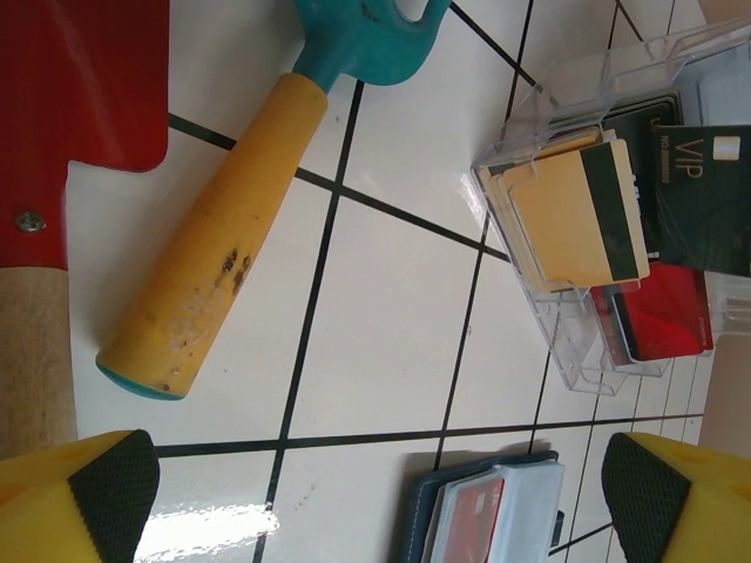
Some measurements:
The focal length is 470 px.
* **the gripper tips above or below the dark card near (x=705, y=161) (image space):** below
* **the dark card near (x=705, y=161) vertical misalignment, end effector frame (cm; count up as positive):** 3.1
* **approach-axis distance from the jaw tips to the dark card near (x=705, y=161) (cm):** 13.5
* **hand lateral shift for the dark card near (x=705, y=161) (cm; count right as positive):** 14.3
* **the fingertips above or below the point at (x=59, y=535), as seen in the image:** above
